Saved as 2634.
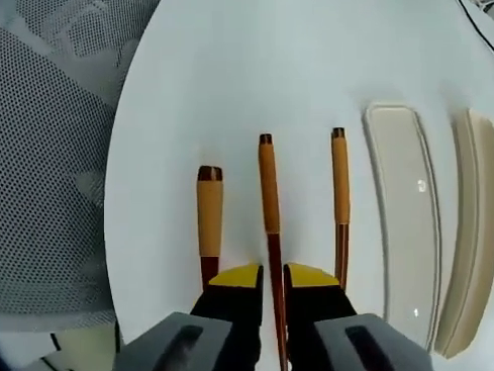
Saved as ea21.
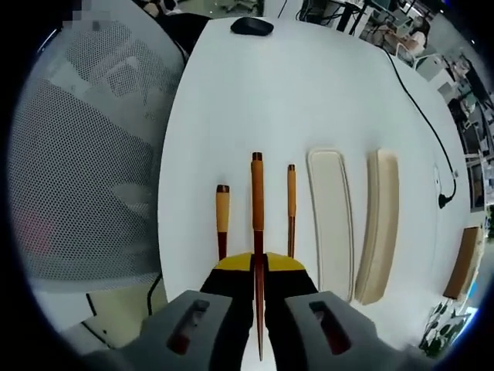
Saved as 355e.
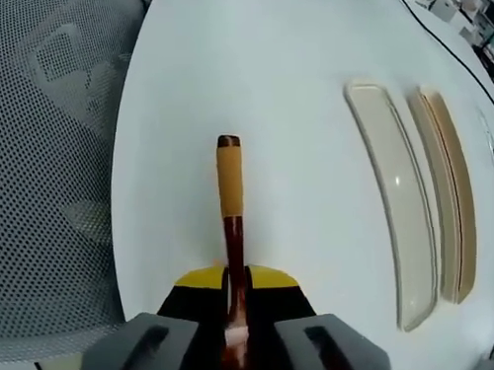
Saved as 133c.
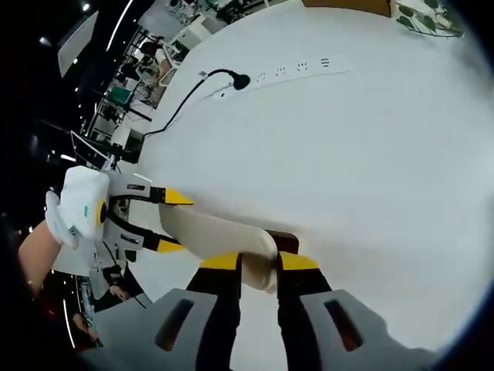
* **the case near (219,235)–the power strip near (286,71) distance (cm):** 28.8
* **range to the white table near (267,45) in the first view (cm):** 14.8
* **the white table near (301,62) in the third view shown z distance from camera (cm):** 16.7
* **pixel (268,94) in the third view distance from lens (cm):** 15.6
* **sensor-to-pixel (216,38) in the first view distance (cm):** 15.4
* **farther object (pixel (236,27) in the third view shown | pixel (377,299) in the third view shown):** pixel (236,27) in the third view shown
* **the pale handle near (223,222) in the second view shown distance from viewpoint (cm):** 18.3
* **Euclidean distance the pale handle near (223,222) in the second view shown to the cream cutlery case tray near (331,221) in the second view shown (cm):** 13.6
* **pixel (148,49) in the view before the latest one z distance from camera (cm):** 16.6
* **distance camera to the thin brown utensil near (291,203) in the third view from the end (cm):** 19.3
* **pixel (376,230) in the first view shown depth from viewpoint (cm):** 12.2
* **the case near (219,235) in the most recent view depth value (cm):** 14.7
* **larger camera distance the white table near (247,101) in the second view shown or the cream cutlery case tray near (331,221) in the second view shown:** white table
